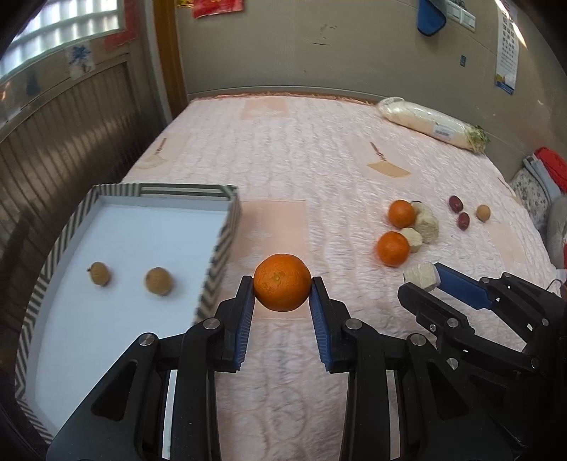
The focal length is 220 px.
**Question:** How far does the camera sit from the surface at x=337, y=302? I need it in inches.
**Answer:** I'd estimate 3.8 inches.

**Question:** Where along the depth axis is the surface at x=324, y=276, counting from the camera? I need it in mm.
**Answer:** That's 190 millimetres.

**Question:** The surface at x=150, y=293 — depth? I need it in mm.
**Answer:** Around 171 millimetres.

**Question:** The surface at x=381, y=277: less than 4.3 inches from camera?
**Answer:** no

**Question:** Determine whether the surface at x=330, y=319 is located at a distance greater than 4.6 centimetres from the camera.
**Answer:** yes

